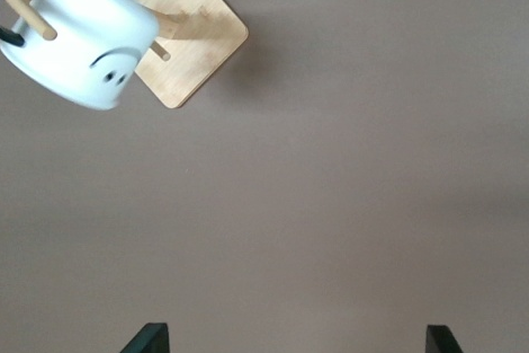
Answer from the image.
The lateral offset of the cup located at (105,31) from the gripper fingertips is 0.15 meters left.
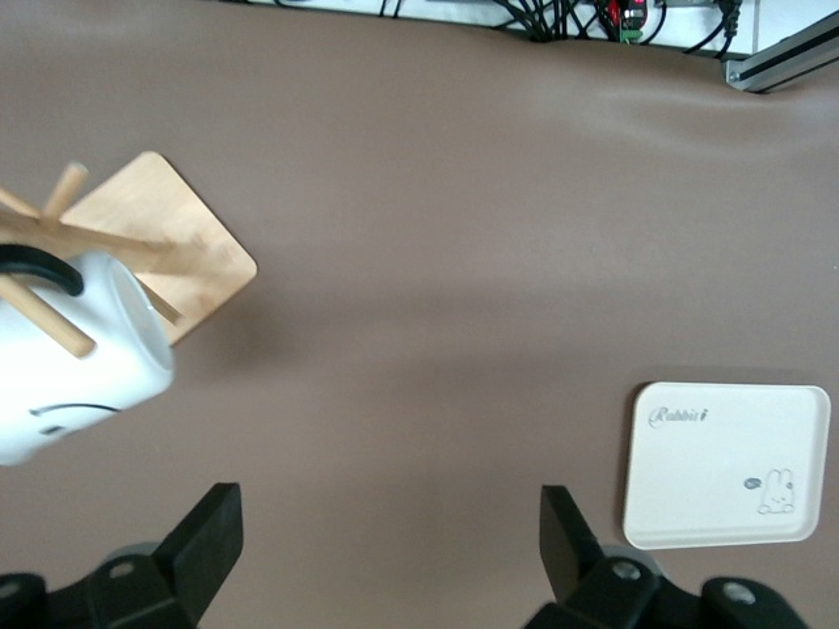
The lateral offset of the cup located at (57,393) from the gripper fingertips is 0.16 meters left.
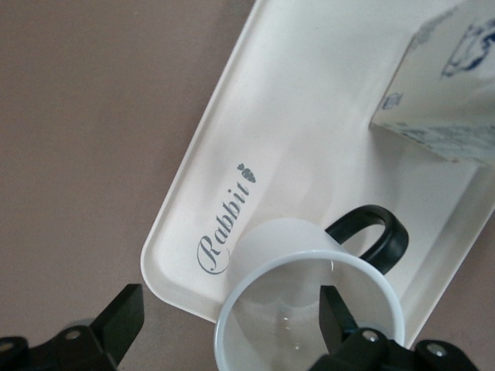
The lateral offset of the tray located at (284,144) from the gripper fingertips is 0.04 meters right.
